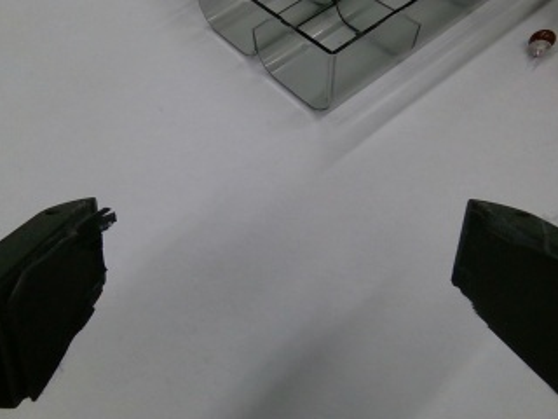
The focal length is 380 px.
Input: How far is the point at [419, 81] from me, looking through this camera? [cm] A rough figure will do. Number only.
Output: 21
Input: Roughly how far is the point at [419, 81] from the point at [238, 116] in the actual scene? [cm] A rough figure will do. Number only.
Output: 10
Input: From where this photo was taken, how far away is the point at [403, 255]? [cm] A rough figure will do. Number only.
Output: 17
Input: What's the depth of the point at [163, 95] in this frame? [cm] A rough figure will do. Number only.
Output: 22
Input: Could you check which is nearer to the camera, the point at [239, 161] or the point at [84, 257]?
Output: point at [84, 257]
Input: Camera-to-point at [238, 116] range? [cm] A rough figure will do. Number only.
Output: 21
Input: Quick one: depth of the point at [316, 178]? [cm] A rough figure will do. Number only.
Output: 19
